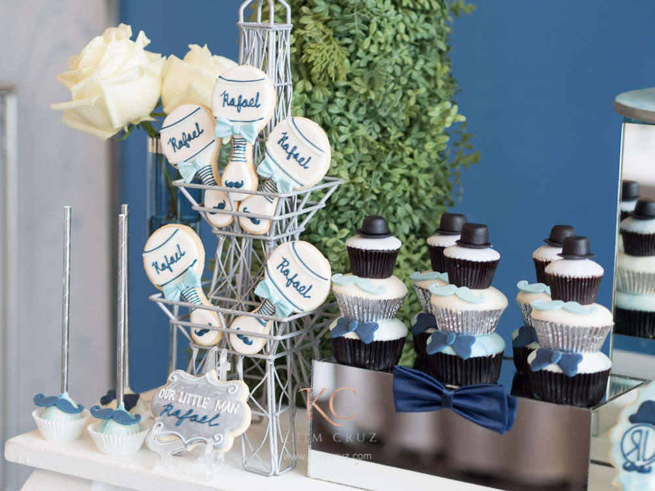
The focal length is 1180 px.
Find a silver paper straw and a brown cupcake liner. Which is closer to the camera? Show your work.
Silver paper straw: pixel (121, 310), depth: about 109.1 cm
Brown cupcake liner: pixel (568, 387), depth: about 91.5 cm
Depths: 91.5 < 109.1
Closer to the camera: brown cupcake liner
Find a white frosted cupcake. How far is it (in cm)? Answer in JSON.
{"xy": [571, 325], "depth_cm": 91.0}
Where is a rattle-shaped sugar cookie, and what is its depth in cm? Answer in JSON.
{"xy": [242, 121], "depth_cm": 101.2}
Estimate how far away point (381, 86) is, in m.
1.163
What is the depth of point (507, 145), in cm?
151.1
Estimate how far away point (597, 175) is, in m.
1.453
